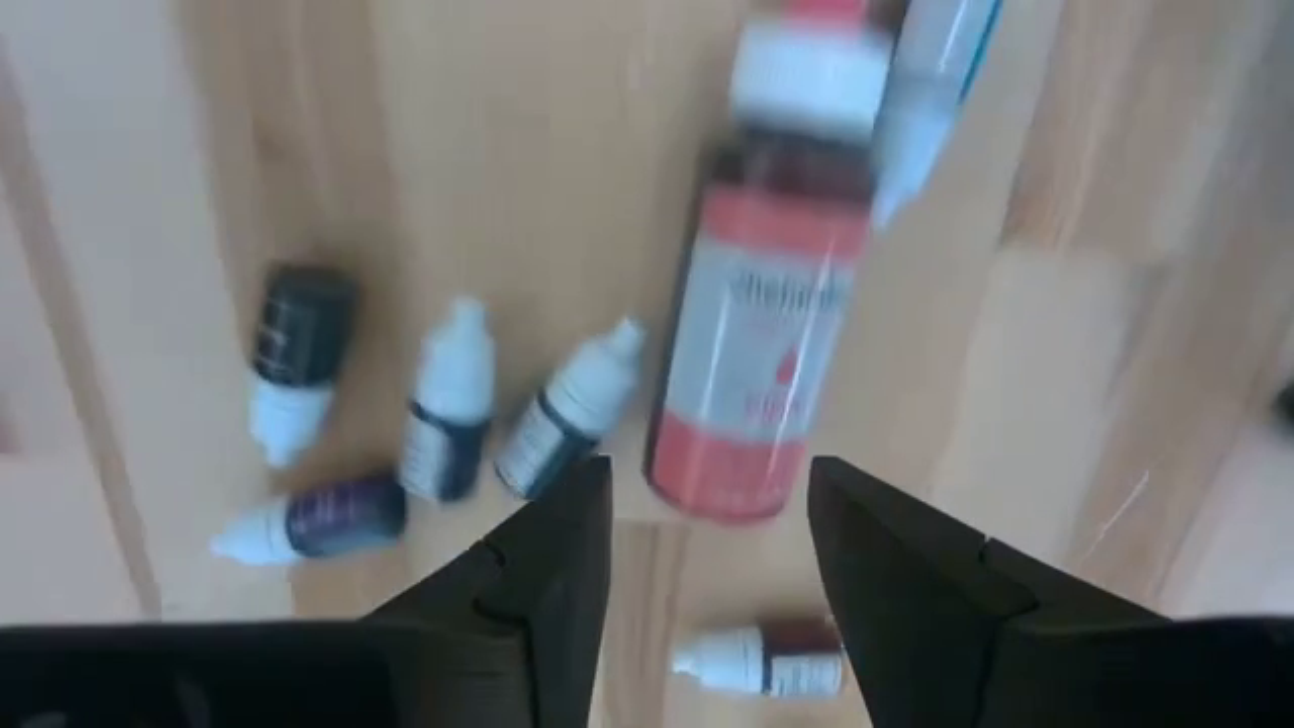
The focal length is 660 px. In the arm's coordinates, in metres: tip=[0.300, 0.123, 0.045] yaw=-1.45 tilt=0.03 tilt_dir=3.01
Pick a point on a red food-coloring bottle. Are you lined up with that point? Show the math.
Red food-coloring bottle: at (783, 205)
Spot straight below the gripper: (702, 411)
Error right in the picture ≈ 0.013 m
Error up in the picture ≈ 0.041 m
Picture right, in the arm's axes = (cos(yaw), sin(yaw)) = (cos(-1.45), sin(-1.45)) = (0.121, -0.993)
Picture up, in the arm's axes = (-sin(yaw), cos(yaw)) = (0.993, 0.121)
Move = error right · picture right + error up · picture up = 0.013 · (0.121, -0.993) + 0.041 · (0.993, 0.121) = (0.042, -0.008) m
Goal = tip + move = (0.300, 0.123) + (0.042, -0.008) = (0.342, 0.115) m
Distance to move = √(0.042² + (-0.008)²) = 0.043 m
Lined up (within 0.02 m)? 0.043 ≥ 0.02, so no
